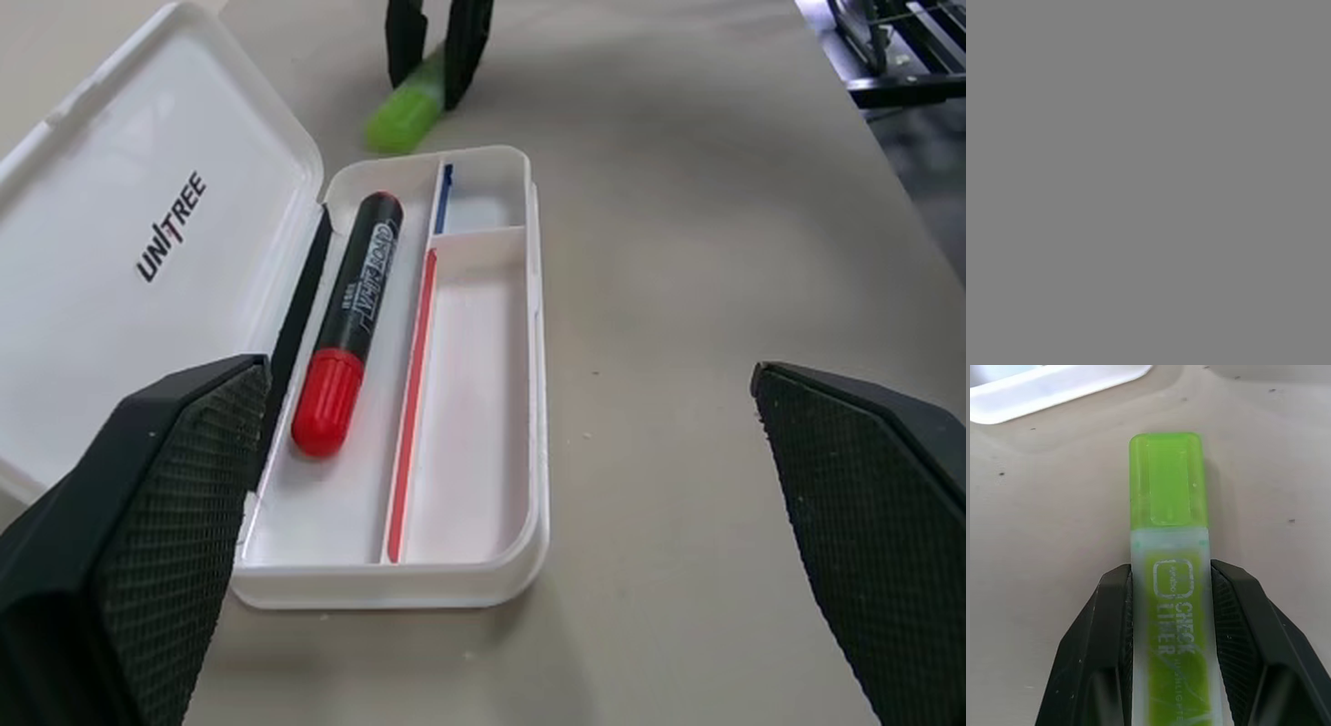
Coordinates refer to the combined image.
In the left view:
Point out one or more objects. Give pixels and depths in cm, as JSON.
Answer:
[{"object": "red marker", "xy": [345, 325], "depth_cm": 21.1}]

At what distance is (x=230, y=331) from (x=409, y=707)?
0.355 feet

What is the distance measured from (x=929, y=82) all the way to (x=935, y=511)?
55.62 inches

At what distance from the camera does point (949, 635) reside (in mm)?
65

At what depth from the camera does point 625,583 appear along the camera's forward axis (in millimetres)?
164

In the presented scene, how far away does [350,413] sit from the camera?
0.201 m

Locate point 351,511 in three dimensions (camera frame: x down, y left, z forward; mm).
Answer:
(38, 34, 185)

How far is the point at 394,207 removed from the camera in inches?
9.90

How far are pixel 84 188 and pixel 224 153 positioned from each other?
5.5 cm

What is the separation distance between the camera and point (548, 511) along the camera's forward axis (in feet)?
0.563

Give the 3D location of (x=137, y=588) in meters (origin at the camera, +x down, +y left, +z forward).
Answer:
(0.020, 0.031, 0.063)

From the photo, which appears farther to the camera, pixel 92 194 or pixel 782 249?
pixel 782 249

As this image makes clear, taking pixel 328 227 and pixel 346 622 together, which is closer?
pixel 346 622

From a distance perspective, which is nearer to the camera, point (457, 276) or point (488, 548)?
point (488, 548)

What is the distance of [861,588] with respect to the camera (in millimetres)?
77

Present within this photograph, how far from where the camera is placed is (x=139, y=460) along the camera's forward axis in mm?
66

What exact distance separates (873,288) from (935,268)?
0.073 ft

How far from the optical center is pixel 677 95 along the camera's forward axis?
0.311 metres
